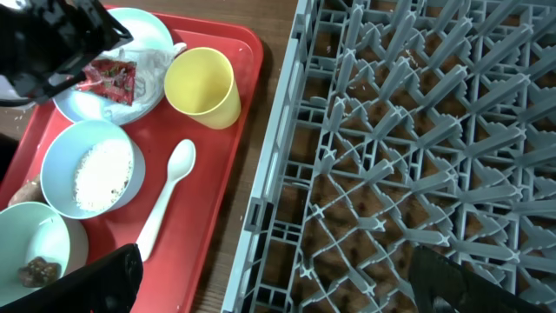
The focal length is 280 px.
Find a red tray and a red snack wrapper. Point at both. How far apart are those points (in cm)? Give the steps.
Red tray: at (157, 131), depth ≈ 37.5 cm
Red snack wrapper: at (109, 73), depth ≈ 36.4 cm
Offset across the image ≈ 9.6 cm
Depth offset = 37.5 − 36.4 = 1.1 cm
Distance = √(offset across the image² + depth offset²) = √(9.6² + 1.1²) = 9.7 cm
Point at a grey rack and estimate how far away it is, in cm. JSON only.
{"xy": [429, 118], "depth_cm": 34.0}
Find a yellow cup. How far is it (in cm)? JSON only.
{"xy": [200, 81], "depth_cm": 33.1}
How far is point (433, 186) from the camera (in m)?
0.29
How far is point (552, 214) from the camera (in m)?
0.28
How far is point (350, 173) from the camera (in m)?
0.33
